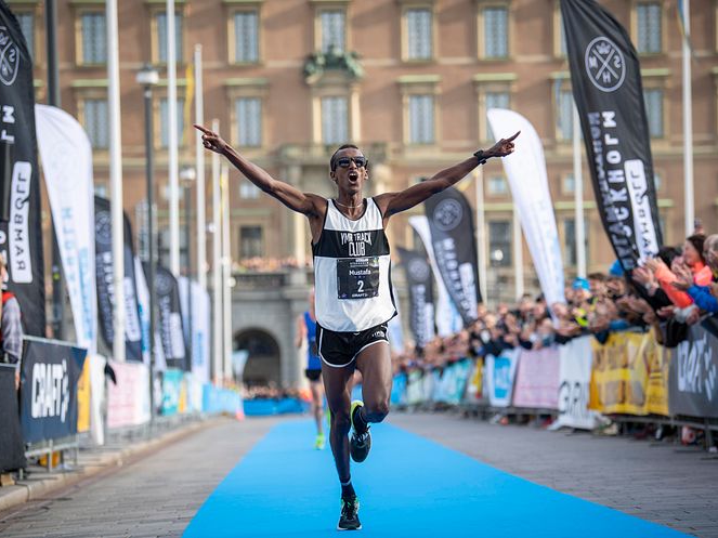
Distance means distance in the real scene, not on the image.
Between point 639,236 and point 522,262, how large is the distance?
62036 millimetres

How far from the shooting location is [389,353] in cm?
914

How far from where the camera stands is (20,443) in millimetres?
13264

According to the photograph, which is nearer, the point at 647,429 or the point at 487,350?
the point at 647,429

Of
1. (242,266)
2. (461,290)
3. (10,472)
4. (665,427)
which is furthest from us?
(242,266)

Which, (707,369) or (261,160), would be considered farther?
(261,160)

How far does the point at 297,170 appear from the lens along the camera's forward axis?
254 feet

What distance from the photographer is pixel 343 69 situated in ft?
262

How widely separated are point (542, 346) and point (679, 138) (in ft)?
189

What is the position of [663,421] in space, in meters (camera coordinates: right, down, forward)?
(3.79, 1.90, 17.41)

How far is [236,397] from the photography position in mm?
57635

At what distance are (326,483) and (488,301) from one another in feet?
197

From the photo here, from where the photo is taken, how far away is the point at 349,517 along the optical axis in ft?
29.4

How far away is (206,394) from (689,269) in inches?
1285

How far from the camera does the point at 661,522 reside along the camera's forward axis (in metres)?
8.72

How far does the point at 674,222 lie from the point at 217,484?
68.7 metres

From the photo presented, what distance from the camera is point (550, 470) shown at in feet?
45.0

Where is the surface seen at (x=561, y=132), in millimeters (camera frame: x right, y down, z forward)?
(11569, -7795, 79790)

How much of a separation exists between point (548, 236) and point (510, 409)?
18.0 feet

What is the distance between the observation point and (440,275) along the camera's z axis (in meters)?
35.6

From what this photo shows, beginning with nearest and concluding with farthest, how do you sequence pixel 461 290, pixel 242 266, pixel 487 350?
pixel 487 350 < pixel 461 290 < pixel 242 266

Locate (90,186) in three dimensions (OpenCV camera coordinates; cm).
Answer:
(-385, -118, 2004)

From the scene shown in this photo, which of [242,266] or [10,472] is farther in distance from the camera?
[242,266]
